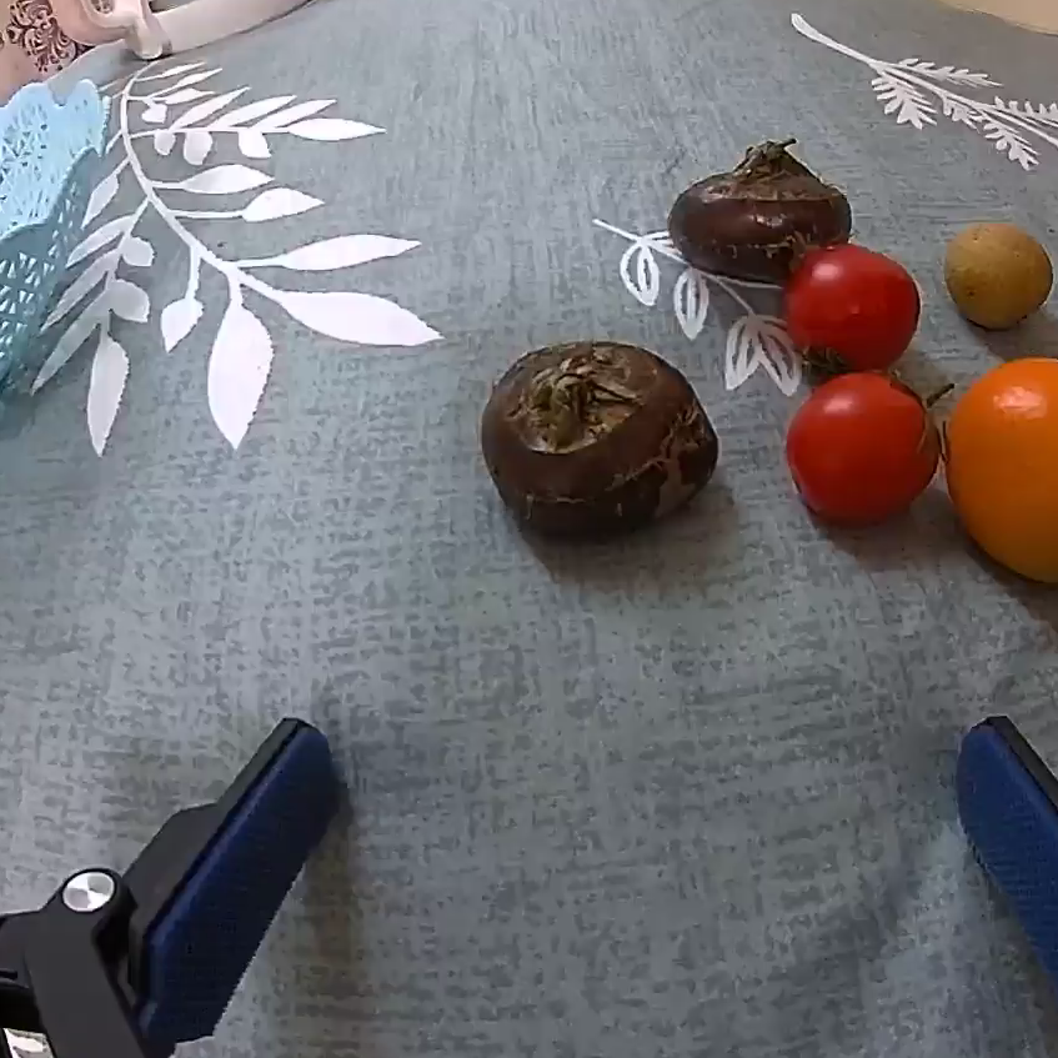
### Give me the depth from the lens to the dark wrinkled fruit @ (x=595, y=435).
0.124 m.

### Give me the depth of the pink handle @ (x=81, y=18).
0.276 m.

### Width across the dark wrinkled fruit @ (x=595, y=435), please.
0.037 m.

